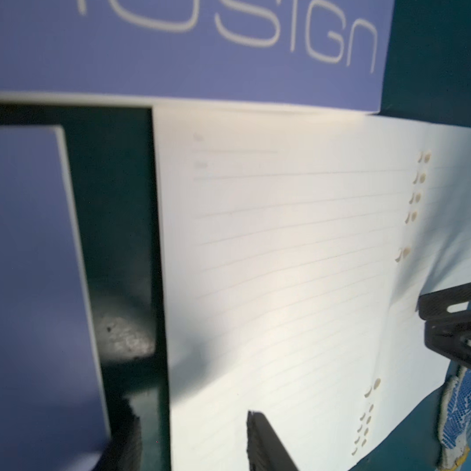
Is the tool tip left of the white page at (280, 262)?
Yes.
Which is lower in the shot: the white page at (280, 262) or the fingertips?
In the shot, the fingertips appear lower than the white page at (280, 262).
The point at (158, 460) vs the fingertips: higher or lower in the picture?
The point at (158, 460) is lower in the picture.
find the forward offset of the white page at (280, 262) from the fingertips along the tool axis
0.034 m ahead.
